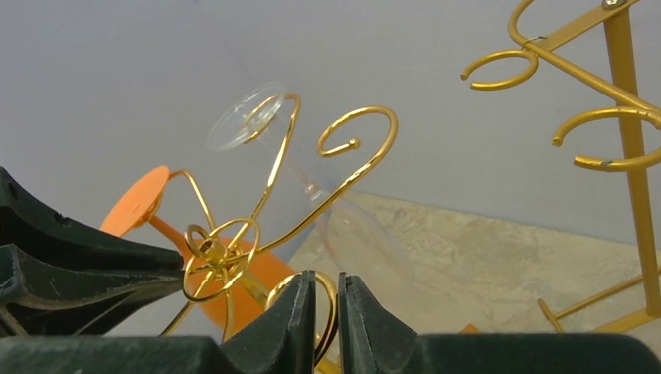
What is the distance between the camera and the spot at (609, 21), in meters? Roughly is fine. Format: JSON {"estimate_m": 0.20}
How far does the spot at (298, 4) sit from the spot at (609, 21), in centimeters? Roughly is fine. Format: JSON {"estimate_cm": 37}
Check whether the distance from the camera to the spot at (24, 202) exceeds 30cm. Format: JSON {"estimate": false}
